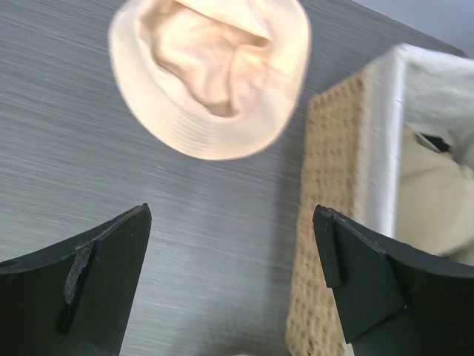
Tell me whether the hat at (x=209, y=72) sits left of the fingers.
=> Yes
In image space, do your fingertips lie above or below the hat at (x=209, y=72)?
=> Below
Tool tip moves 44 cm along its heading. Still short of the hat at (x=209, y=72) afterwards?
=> No
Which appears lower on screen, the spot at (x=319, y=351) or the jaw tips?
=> The spot at (x=319, y=351)
